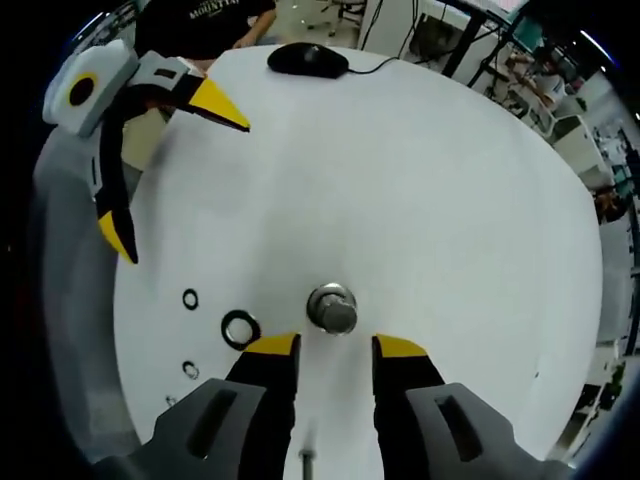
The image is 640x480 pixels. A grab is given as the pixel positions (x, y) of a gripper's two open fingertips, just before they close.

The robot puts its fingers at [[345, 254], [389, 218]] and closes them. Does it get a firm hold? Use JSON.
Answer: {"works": false, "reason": "misses"}

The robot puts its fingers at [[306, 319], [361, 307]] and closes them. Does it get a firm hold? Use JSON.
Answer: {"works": true}

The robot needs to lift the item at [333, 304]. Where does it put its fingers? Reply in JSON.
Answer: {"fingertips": [[307, 328], [360, 291]]}

